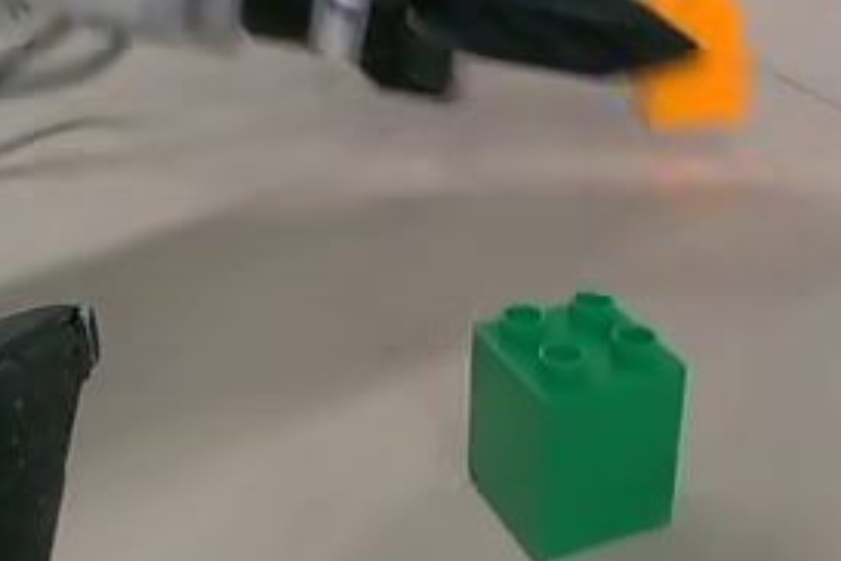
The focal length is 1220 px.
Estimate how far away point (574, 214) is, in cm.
38.2
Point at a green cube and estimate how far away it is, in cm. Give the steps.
Position in the image: (577, 386)
Opposite edges: (577, 294), (577, 550)
Span in the image = 550 - 294 = 256 px
Actual span ~ 5.1 cm
Depth = focal length * actual span / span in the image = 1220 * 5.1 / 256 = 24.3 cm
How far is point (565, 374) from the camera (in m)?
0.230
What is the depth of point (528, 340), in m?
0.242
